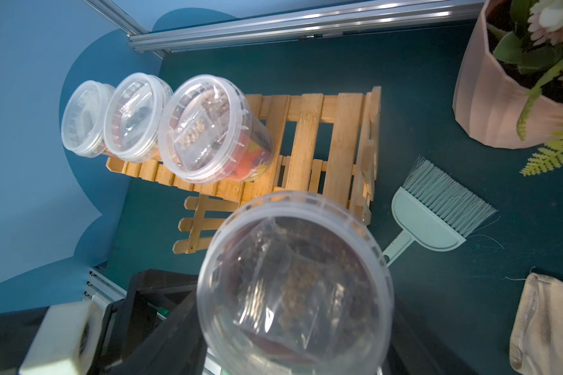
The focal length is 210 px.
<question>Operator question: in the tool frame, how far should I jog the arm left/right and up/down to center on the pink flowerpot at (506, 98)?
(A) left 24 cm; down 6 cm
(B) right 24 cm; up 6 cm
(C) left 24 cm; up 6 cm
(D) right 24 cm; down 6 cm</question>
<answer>B</answer>
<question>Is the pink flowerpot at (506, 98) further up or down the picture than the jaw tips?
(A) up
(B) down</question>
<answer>A</answer>
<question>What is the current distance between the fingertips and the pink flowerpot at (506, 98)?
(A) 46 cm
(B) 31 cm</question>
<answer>B</answer>
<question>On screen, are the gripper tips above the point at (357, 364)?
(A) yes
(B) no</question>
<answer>A</answer>
